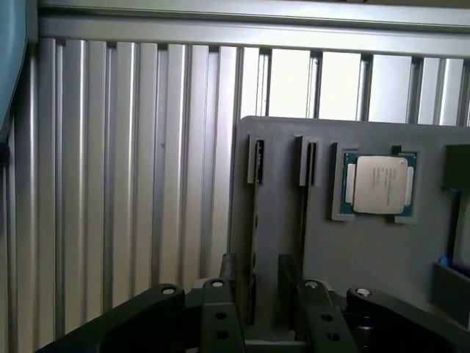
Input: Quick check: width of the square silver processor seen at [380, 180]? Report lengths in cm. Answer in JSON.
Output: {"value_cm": 3.8}
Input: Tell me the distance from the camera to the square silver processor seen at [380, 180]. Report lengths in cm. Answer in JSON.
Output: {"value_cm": 20.9}
